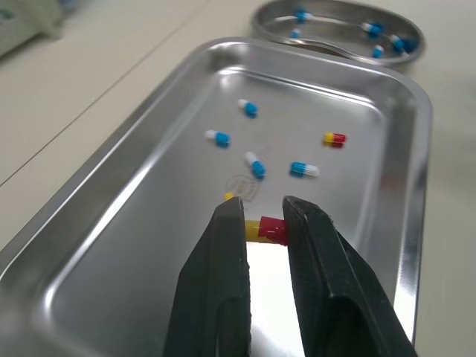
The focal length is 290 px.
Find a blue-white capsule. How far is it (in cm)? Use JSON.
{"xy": [300, 169], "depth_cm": 21.5}
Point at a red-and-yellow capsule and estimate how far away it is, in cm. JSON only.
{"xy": [331, 137], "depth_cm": 23.2}
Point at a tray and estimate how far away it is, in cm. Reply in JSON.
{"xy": [90, 271], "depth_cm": 17.4}
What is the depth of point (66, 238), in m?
0.17
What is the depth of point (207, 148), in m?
0.23
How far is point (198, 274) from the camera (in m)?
0.07
